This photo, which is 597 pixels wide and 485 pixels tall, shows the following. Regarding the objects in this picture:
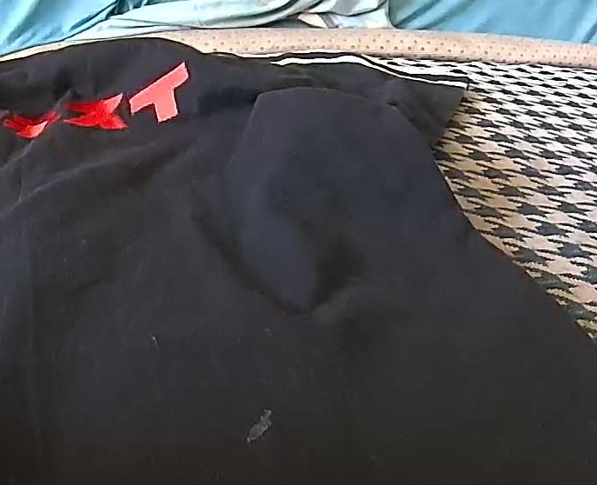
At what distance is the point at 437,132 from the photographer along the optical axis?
37.4 cm

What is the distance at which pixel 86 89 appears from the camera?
15.46 inches

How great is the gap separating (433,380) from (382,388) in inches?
0.64

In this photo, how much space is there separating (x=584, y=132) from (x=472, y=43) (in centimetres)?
19.3

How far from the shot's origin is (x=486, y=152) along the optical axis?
0.369m

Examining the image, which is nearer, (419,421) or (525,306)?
(419,421)

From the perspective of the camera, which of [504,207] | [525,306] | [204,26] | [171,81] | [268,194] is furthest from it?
[204,26]

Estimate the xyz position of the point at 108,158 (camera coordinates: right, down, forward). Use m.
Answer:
(-0.100, -0.046, 0.334)

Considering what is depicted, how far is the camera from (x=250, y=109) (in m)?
0.356

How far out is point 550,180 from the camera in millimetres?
345

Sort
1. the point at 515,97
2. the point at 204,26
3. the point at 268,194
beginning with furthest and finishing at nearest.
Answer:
the point at 204,26, the point at 515,97, the point at 268,194

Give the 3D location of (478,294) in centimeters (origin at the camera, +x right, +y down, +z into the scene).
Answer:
(6.4, 1.7, 22.5)

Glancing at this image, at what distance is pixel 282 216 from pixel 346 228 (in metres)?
0.026

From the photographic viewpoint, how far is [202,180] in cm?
31.3

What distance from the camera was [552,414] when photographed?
173 mm

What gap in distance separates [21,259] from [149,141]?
131 millimetres

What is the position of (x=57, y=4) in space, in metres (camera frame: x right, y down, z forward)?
(-0.202, -0.214, 0.513)

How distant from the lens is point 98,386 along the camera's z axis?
7.22 inches

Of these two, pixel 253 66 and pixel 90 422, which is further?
pixel 253 66

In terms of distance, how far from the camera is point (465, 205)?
31.1 centimetres

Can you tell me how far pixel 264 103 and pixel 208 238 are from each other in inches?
3.82

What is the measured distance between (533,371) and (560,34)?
529mm

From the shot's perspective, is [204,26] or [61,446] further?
[204,26]
